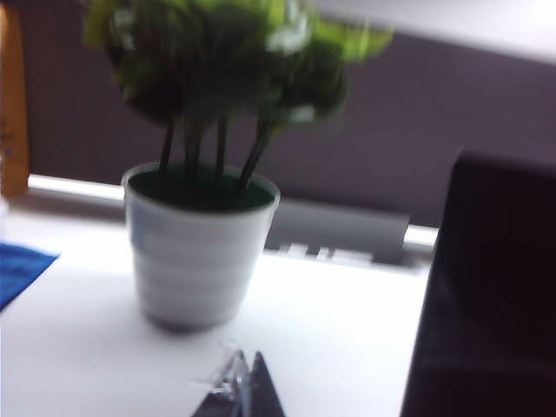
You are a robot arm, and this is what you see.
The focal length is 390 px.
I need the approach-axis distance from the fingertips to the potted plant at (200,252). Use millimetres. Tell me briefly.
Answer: Approximately 235 mm.
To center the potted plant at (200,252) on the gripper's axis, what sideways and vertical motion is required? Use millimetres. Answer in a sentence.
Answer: Go 72 mm left and 133 mm down.
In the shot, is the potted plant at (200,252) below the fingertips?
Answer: No.
